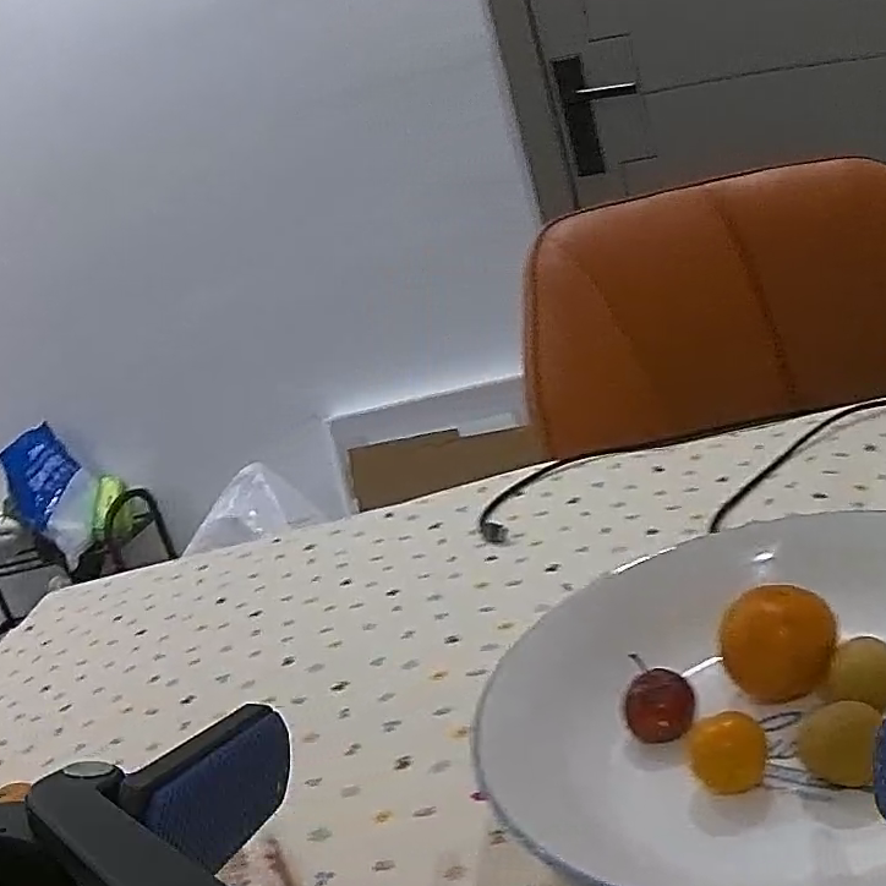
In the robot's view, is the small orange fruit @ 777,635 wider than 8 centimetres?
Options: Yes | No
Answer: No
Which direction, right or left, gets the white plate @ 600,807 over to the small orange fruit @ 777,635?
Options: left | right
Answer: right
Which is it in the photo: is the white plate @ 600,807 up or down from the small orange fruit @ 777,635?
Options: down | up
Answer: down
